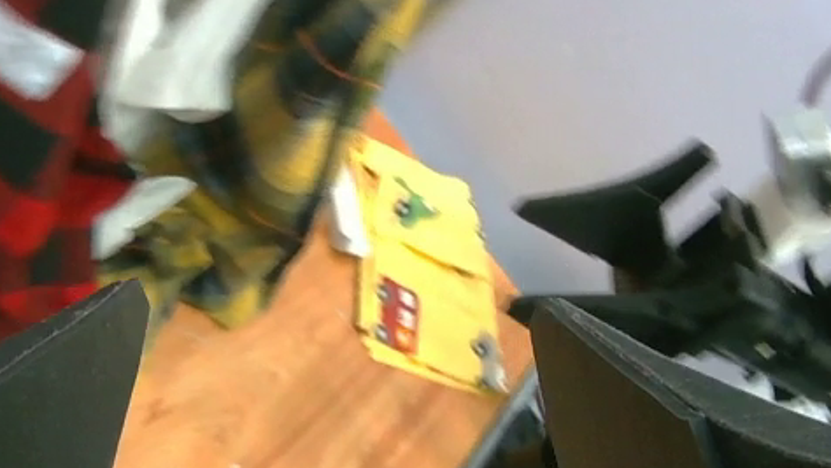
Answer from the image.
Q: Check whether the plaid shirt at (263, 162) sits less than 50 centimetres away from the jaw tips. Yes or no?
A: yes
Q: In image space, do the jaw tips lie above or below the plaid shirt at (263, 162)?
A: below
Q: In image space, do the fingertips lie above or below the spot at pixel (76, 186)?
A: below
